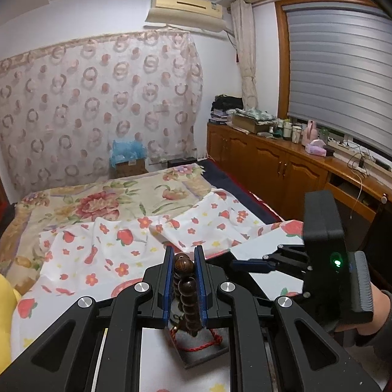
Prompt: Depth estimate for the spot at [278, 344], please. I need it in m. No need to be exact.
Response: Roughly 0.05 m.

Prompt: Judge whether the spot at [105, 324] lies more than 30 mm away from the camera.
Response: Yes.

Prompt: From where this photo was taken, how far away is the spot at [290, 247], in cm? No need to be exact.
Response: Roughly 21 cm.

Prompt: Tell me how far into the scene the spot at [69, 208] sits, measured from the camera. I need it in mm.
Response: Roughly 909 mm.

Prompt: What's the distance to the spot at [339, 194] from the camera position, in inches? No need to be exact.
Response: Roughly 38 in.

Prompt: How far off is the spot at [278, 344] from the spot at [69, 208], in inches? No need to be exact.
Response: Roughly 46 in.

